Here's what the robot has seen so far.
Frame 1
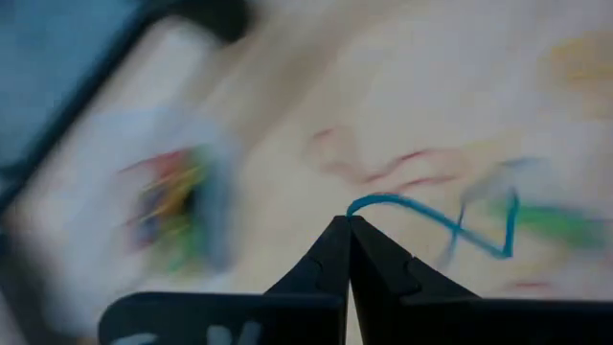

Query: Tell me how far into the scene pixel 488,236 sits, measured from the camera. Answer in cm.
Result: Approximately 26.3 cm
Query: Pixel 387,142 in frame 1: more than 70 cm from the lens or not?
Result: No
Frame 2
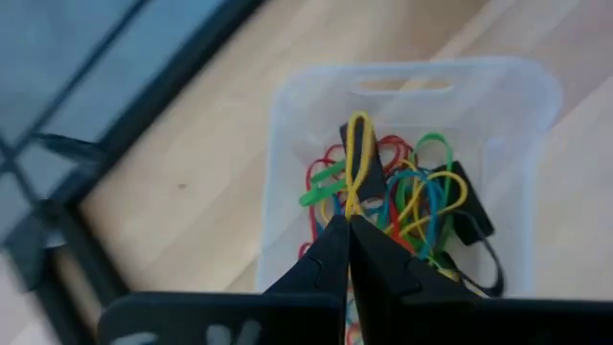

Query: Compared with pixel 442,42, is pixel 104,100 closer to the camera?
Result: No
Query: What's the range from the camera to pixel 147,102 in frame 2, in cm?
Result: Approximately 28.3 cm
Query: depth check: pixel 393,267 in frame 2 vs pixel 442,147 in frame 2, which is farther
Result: Pixel 442,147 in frame 2
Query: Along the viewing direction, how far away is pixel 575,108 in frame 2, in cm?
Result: Approximately 20.8 cm
